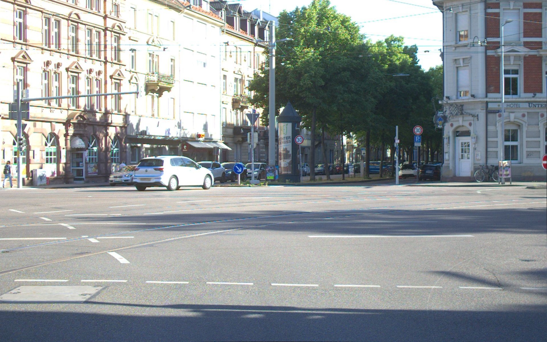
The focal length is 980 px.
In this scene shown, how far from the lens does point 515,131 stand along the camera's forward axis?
2292 inches

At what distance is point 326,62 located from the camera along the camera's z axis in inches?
2704

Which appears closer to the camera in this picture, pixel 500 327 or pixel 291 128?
pixel 500 327

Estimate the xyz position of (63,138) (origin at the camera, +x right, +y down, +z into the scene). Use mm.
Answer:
(-14224, -2006, 66796)

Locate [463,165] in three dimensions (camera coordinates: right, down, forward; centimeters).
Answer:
(1168, -10, 5938)

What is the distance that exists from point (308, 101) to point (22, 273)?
59.1 m

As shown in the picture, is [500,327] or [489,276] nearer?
[500,327]

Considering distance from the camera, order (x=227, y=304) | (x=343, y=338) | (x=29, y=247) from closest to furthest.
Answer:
(x=343, y=338) < (x=227, y=304) < (x=29, y=247)

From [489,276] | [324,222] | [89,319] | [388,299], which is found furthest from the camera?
[324,222]

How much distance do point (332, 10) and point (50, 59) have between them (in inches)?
795

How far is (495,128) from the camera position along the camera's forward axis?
57447 mm

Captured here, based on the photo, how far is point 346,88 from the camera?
224ft

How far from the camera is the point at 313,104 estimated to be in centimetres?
7070

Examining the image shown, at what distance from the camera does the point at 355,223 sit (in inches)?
795

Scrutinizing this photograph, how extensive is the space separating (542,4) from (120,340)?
53.6 m

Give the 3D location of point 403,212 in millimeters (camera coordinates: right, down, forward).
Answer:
(3175, 1063, 23476)

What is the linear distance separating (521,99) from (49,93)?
30.1 m

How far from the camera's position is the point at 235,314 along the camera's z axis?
8.90 meters

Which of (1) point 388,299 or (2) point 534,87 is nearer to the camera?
(1) point 388,299

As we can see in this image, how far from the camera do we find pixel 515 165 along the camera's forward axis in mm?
52520

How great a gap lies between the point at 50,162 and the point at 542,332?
5832 cm

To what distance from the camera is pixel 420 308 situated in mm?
9480

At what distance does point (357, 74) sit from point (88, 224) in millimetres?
50688
